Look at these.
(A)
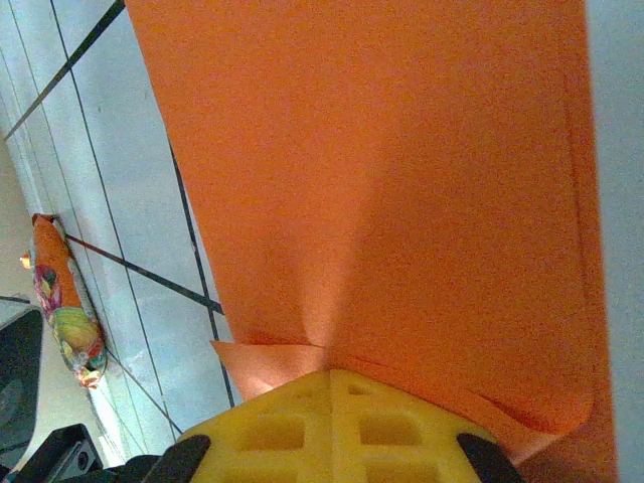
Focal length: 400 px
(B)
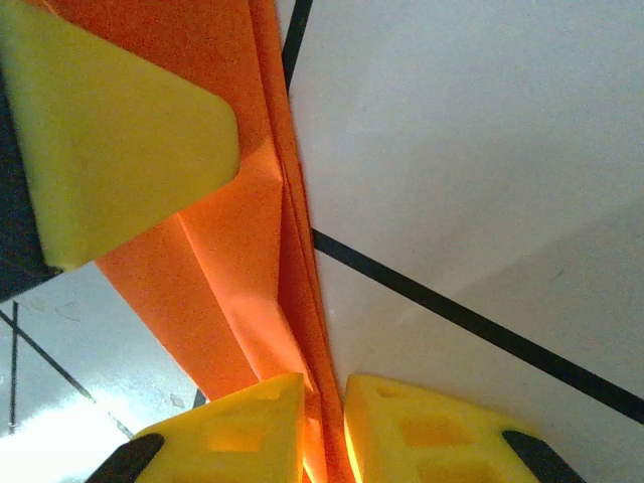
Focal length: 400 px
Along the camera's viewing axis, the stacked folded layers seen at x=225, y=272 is 9.8 cm out.
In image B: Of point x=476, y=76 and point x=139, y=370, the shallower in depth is point x=476, y=76.
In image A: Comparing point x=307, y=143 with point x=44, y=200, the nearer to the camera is point x=307, y=143.
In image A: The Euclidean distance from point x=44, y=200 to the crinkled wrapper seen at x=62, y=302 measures 12.0 cm.
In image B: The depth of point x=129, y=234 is 6.1 cm.
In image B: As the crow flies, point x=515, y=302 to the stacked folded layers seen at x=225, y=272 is 6.4 cm.
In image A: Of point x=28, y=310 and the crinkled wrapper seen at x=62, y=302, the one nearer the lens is point x=28, y=310.
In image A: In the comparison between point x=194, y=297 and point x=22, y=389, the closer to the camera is point x=22, y=389.
